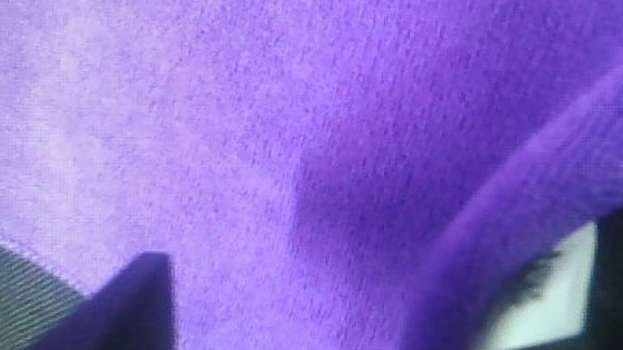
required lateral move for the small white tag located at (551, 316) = right
